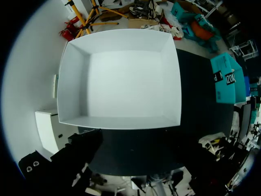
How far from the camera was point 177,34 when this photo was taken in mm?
995

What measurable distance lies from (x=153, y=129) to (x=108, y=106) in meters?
0.21

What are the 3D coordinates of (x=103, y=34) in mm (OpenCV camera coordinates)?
(-100, -222, 219)

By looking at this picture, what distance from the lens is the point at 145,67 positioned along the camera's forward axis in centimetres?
34.2

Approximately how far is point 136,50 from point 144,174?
63.8 centimetres

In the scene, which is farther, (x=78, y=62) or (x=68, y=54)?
(x=78, y=62)

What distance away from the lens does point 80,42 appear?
0.23 metres

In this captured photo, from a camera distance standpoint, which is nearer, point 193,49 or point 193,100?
point 193,100

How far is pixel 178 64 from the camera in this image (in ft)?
0.68

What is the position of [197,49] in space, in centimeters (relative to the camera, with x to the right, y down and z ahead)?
(124.2, -97.9, 109.8)

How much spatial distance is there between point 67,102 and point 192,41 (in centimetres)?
202.0

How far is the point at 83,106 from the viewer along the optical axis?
0.34m

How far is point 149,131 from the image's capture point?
34.7 cm

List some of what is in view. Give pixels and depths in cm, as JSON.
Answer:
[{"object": "white box", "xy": [73, 82], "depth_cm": 28.7}]

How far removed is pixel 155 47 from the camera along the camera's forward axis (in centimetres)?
30.2

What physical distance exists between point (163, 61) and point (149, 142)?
1.161 ft

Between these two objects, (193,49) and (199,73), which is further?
(193,49)

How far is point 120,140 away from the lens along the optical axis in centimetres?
34.7
